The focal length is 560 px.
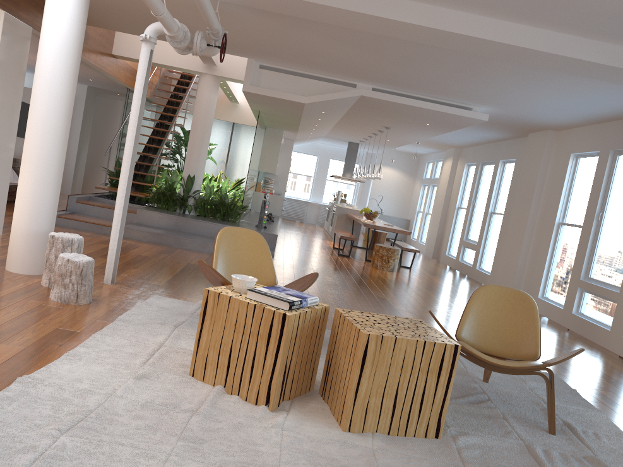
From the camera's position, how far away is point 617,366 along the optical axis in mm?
5551

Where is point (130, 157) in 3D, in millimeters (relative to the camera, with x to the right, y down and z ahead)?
(-1551, -651, 4779)

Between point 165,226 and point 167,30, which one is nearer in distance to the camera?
point 167,30

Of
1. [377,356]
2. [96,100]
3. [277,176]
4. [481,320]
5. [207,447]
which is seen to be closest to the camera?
[207,447]

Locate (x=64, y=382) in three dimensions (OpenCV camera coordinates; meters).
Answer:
(-1.22, 0.73, 2.75)

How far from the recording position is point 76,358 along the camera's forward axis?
3.07 meters

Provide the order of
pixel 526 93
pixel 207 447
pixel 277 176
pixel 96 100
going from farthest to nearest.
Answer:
pixel 277 176, pixel 96 100, pixel 526 93, pixel 207 447

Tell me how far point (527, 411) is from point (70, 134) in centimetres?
1088

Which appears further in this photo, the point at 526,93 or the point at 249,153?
the point at 249,153

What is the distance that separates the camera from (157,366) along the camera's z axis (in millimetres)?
3171

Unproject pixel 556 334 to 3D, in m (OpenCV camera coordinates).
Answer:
(2.92, 1.20, 6.70)

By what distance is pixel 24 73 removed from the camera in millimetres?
5999

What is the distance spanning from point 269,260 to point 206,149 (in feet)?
15.7

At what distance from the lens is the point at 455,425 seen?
3182 mm

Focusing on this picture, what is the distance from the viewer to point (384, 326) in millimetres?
2993

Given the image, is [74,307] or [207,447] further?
[74,307]

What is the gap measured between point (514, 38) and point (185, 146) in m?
8.03

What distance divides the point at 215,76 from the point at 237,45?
6.25ft

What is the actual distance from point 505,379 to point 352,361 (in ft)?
6.55

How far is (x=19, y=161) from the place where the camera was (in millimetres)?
11645

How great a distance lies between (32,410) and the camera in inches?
94.9

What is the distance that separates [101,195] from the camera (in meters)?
9.22

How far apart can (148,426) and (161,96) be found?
1068 cm
